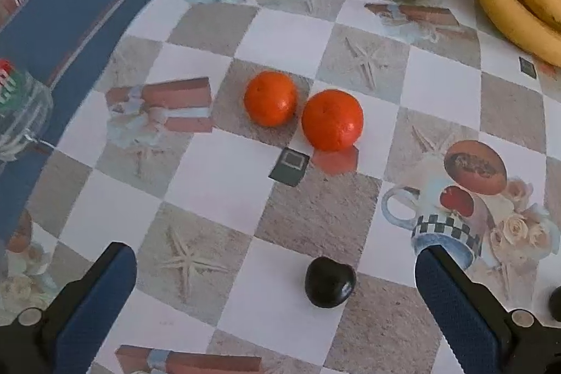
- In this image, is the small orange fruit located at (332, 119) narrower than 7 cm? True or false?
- True.
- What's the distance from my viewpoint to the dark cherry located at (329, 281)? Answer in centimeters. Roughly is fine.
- 17 cm.
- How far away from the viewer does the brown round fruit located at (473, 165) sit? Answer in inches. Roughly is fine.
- 8 in.
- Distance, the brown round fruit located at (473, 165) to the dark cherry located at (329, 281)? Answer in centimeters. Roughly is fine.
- 13 cm.
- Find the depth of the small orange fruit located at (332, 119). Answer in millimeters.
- 200 mm.
